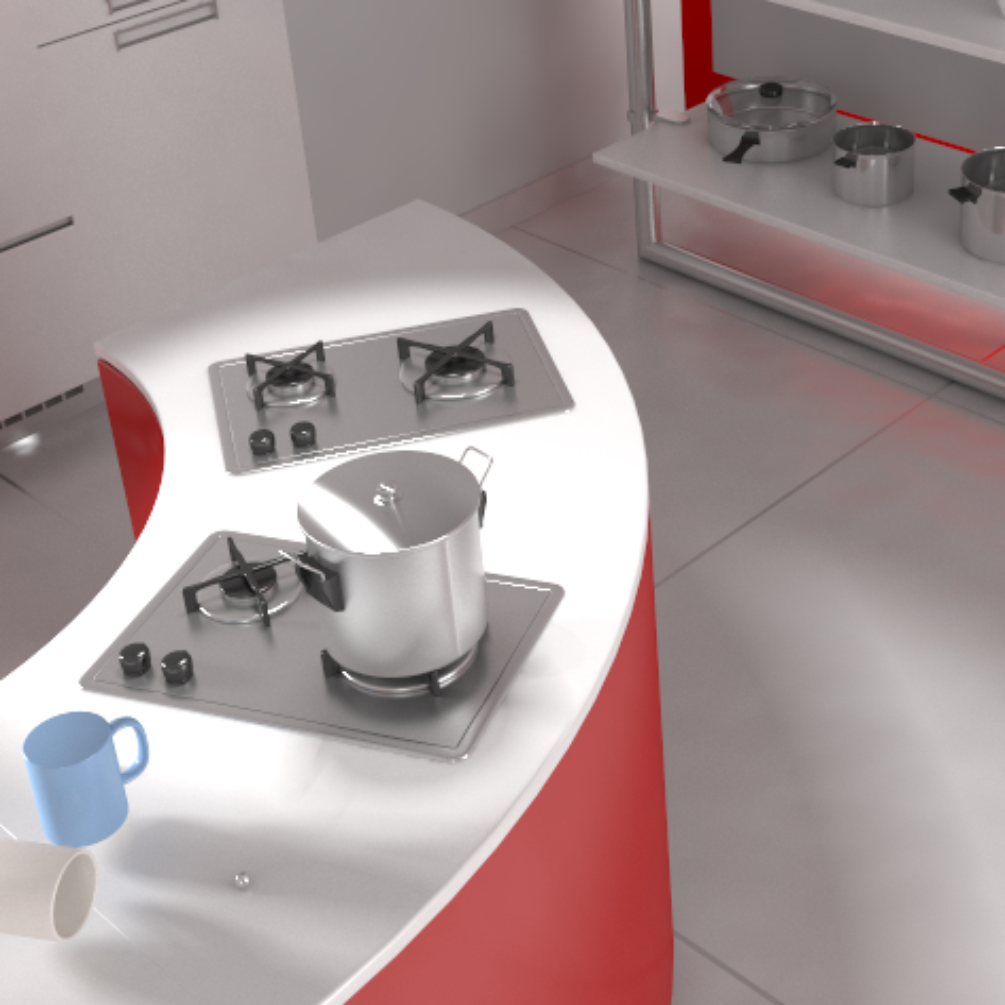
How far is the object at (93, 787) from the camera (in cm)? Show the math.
Edge pixels: (85, 711), (85, 846)
Real size ≈ 13.0 cm
Size in the image = 846 - 711 = 135 px
Focal length ≈ 1880 px
Depth = focal length * real size / size in the image = 1880 * 13.0 / 135 = 181.0 cm
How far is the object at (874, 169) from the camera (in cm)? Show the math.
Edge pixels: (873, 123), (873, 206)
Real size ≈ 18.3 cm
Size in the image = 206 - 123 = 83 px
Depth = focal length * real size / size in the image = 1880 * 18.3 / 83 = 414.5 cm
